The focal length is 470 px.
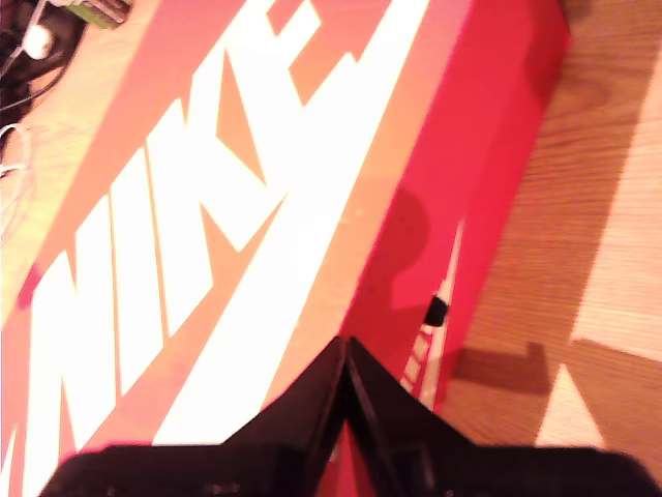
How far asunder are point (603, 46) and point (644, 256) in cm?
11.4

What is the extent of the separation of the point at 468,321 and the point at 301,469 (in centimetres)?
17.6

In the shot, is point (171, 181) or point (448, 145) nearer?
point (448, 145)

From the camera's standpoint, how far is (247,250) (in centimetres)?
17.6

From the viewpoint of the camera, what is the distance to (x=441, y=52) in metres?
0.155

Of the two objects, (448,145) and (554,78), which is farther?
(554,78)

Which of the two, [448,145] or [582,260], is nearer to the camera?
[448,145]

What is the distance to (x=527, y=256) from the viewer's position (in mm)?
229

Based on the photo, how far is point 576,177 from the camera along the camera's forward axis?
0.228 meters

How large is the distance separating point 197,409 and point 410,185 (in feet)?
0.348

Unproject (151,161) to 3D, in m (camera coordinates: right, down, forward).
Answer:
(-0.093, -0.044, 0.238)

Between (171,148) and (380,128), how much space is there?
12.1cm

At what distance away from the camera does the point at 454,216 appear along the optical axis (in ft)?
0.609

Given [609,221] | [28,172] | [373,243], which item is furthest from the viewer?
[28,172]

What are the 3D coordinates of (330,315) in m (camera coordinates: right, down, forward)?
(-0.002, 0.021, 0.145)

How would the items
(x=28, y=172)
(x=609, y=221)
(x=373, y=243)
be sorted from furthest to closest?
1. (x=28, y=172)
2. (x=609, y=221)
3. (x=373, y=243)

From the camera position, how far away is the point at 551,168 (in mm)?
236

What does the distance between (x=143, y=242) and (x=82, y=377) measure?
6.6 centimetres

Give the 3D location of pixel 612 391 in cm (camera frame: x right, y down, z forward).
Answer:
(11.2, 5.8, 19.2)

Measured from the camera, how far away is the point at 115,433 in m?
0.186

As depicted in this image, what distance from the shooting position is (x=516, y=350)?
0.218 metres

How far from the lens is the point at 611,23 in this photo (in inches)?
9.56

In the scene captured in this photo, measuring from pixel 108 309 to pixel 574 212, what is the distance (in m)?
0.222
